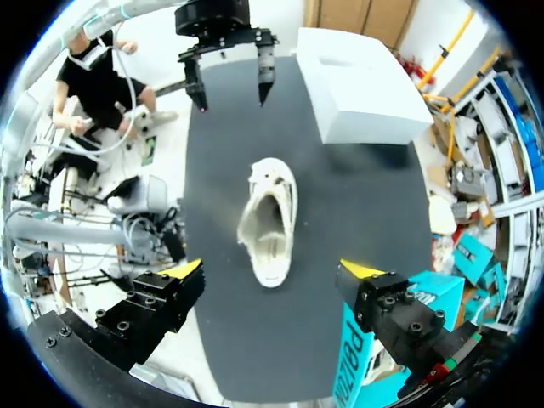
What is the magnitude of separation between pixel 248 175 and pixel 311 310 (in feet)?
1.159

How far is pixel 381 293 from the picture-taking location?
0.061 m

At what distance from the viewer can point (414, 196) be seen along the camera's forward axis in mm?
393

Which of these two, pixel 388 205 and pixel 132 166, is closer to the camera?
pixel 388 205

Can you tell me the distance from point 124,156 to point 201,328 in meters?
1.743

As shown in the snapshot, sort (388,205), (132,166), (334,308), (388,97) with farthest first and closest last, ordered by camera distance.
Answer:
(132,166)
(388,97)
(388,205)
(334,308)

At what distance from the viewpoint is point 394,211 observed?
1.280ft

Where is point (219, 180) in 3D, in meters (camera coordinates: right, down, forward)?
(-0.125, -0.051, 0.420)

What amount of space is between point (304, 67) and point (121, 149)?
1.869 metres

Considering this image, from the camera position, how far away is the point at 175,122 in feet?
4.209

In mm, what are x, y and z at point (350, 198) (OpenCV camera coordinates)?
(187, -8, 401)

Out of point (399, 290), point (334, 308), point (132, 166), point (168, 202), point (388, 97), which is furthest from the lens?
point (132, 166)

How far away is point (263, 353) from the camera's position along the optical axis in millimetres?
340

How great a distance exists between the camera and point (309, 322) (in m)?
0.352

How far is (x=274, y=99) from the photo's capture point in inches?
17.97

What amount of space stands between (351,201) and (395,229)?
0.150m

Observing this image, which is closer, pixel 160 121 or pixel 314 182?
pixel 314 182

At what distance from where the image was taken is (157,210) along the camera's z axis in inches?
38.21

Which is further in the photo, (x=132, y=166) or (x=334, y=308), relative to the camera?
(x=132, y=166)

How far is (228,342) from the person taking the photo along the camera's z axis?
34.9cm

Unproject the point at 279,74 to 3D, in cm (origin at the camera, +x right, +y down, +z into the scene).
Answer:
(2.4, -41.1, 47.6)

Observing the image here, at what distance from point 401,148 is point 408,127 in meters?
0.111

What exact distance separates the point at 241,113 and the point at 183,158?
3.133ft
